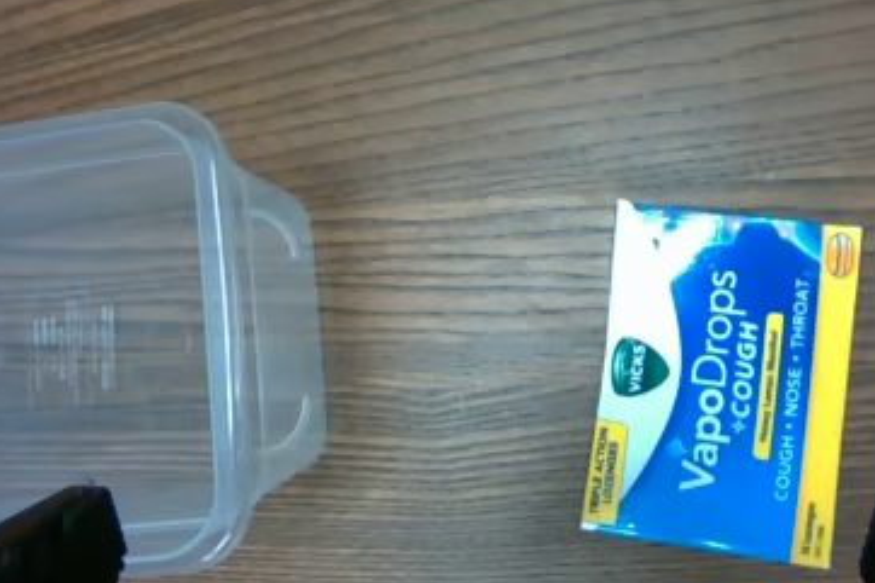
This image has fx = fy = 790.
Which way to the container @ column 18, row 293 from the tool tip, left or right? Answer: Left
How far must I push the gripper forward so the fingertips line up with the container? I need it in metres. Answer: ~0.226 meters
